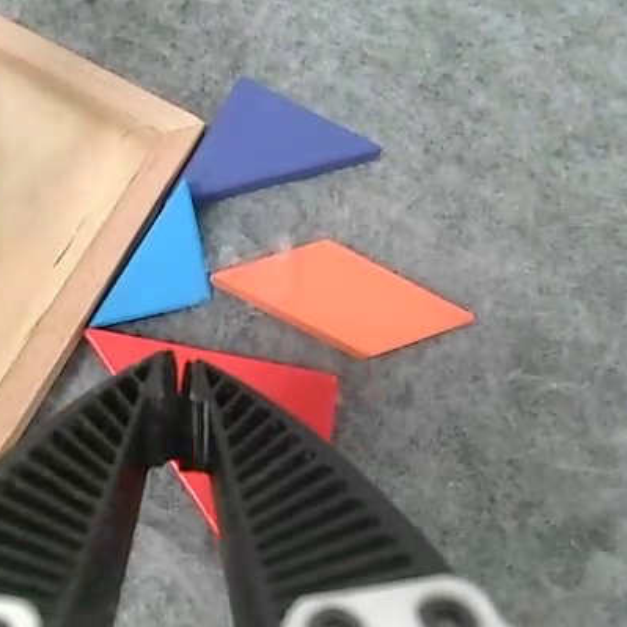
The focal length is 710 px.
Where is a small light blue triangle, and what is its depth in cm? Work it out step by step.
Location: (161, 271)
Edge pixels: (135, 250), (209, 297)
Size in the image = √((209 - 135)² + (297 - 250)²) = 88 px
Actual size ≈ 2.4 cm
Distance = focal length × actual size / size in the image = 710 × 2.4 / 88 = 19.4 cm
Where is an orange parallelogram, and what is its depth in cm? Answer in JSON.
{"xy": [343, 296], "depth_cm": 19.5}
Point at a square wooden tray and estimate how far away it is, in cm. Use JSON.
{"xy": [27, 58], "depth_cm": 21.5}
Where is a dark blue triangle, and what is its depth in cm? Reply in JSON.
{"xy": [272, 137], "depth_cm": 21.1}
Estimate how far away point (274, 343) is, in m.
0.197
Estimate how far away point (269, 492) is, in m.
0.095
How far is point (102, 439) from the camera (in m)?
0.107
